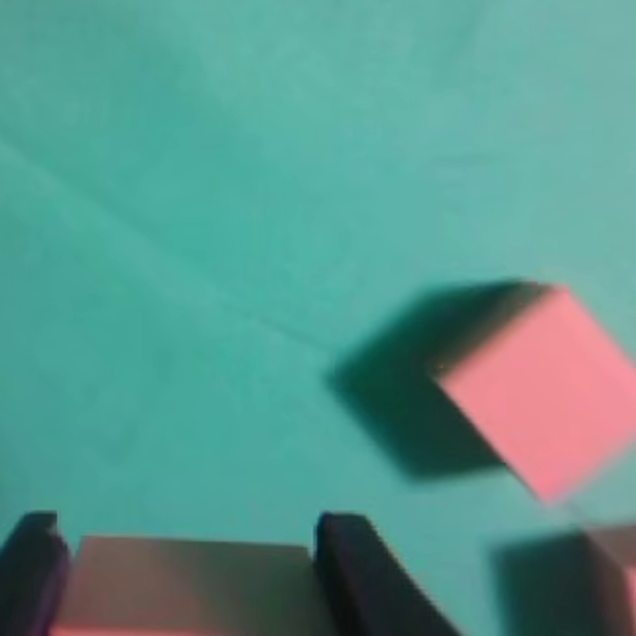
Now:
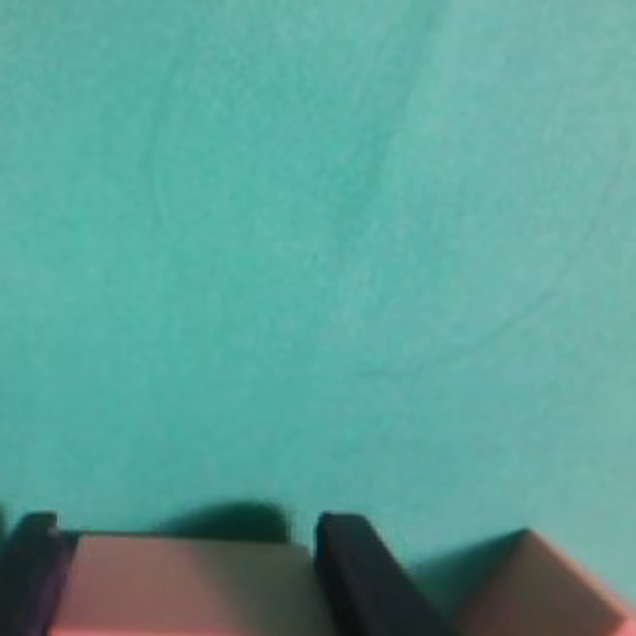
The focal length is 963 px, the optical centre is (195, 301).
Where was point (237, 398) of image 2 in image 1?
[349, 155]
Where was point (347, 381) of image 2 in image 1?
[419, 157]
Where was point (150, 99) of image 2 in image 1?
out of view
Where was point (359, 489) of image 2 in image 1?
[412, 227]
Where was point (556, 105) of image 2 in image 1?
[585, 11]
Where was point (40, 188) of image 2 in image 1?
[259, 3]
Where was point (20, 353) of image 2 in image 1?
[224, 101]
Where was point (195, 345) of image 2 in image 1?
[331, 117]
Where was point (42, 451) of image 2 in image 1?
[223, 164]
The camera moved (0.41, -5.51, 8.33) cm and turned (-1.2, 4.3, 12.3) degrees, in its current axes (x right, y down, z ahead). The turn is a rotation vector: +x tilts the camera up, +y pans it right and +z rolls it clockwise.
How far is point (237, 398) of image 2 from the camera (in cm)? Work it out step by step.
In image 1: (349, 155)
Lens distortion: small
Corrected for the turn = (349, 155) rotated by (1.2, -4.3, -12.3) degrees = (240, 114)
Disparity in y = 114 - 398 = -284 px
Pixels from centre = 114 - 301 = -187 px
Depth = (focal length * move down - pixels from centre * move ahead) / disparity = (963 * (-5.51) - (-187) * 8.33) / (-284) = (-5306.13 - (-1557.71)) / (-284) = -3748.42 / (-284) = 13.2 cm
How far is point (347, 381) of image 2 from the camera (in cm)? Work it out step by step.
In image 1: (419, 157)
Lens distortion: small
Corrected for the turn = (419, 157) rotated by (1.2, -4.3, -12.3) degrees = (308, 102)
Disparity in y = 102 - 381 = -279 px
Pixels from centre = 102 - 301 = -199 px
Depth = (focal length * move down - pixels from centre * move ahead) / disparity = (963 * (-5.51) - (-199) * 8.33) / (-279) = (-5306.13 - (-1657.67)) / (-279) = -3648.46 / (-279) = 13.1 cm
